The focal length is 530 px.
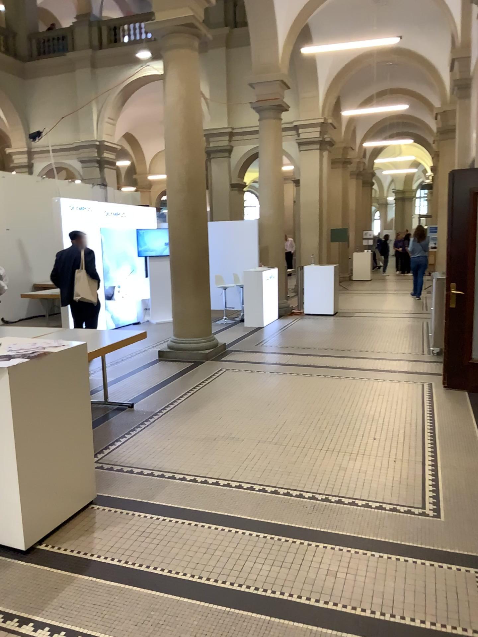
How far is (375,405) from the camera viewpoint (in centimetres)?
480

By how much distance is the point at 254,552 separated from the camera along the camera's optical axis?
2680mm

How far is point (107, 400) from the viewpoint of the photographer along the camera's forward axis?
4961 millimetres

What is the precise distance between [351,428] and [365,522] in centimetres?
142

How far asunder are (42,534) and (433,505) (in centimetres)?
221

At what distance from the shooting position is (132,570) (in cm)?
256

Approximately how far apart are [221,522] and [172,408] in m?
2.06

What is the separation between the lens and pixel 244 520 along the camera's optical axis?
2.99 metres

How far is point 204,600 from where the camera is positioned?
2.35 meters

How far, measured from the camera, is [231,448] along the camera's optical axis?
158 inches

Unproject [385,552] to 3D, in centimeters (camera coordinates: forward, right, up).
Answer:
(265, 73, -118)

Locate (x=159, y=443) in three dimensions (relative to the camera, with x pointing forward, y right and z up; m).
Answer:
(4.14, -0.63, -0.99)

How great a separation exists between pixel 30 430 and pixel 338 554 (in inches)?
65.8

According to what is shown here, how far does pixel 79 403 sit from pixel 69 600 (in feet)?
3.46

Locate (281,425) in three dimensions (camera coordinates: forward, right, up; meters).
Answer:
(4.44, 0.35, -0.91)

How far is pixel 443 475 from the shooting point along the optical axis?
3.47 meters

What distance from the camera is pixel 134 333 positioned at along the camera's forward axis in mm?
4848
